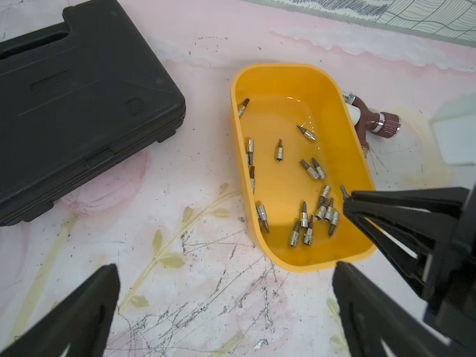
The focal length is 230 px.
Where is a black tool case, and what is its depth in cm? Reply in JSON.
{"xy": [36, 108], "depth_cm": 23.6}
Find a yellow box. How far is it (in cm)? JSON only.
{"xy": [294, 94], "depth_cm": 37.1}
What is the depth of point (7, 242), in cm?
24.6
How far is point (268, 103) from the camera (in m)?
0.368
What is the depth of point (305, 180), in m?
0.337
